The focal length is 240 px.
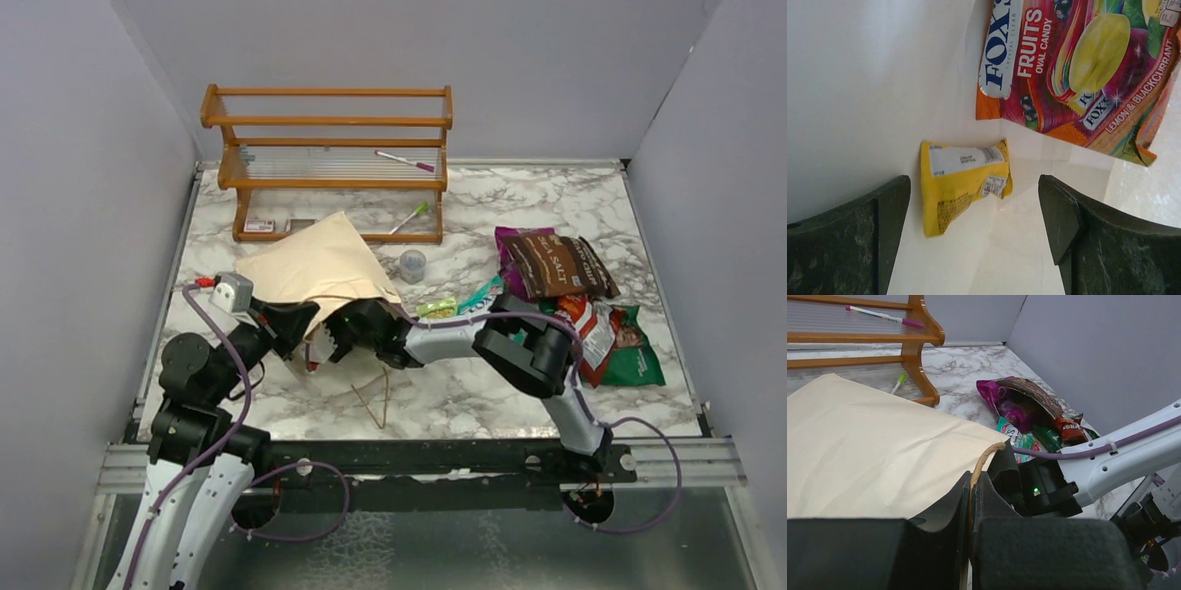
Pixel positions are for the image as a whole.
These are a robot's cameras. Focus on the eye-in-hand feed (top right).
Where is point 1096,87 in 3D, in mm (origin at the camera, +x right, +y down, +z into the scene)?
(81, -44, 175)

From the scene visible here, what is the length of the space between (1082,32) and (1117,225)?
14.5cm

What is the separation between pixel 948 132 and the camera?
0.613ft

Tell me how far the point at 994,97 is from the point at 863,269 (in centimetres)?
16.0

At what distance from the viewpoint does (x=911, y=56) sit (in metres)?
0.14

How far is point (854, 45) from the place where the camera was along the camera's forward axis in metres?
0.11

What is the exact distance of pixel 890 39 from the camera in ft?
0.40

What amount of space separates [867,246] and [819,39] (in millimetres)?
82

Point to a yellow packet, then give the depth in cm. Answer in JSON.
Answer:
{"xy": [962, 184], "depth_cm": 18.3}

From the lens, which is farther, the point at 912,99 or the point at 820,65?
the point at 912,99

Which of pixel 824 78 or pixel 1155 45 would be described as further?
pixel 1155 45

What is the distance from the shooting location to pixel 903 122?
0.14 m

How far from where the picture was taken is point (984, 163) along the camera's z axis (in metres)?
0.21

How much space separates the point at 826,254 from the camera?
0.07m

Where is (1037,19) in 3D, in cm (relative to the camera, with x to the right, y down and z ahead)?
(3.8, -9.3, 17.4)

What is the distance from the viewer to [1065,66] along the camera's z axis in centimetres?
17.9

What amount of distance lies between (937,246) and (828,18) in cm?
18.6
